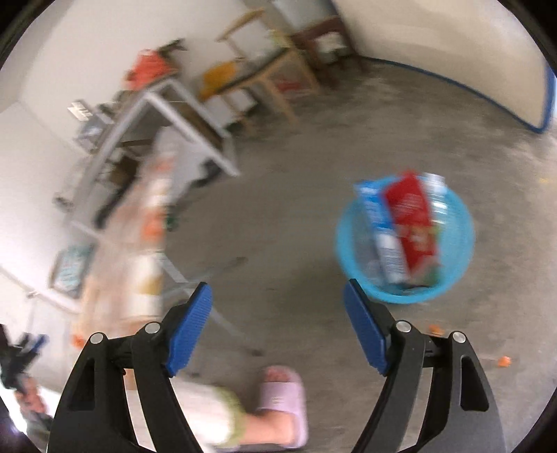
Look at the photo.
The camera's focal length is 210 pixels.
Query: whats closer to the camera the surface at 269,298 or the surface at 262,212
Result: surface at 269,298
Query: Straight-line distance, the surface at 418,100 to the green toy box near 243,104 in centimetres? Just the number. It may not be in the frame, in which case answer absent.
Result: absent
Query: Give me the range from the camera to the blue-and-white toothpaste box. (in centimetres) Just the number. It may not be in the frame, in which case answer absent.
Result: 34.5
